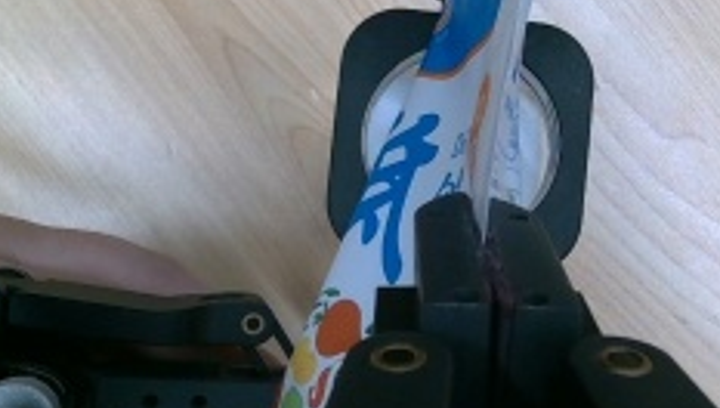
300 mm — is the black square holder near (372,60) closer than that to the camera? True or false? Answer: True.
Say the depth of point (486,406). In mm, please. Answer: ~82 mm.
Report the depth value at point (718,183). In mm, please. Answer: ~267 mm.
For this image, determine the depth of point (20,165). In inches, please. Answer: ~11 in.
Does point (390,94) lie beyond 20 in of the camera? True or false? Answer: False.
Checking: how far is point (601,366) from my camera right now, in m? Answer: ~0.07 m.
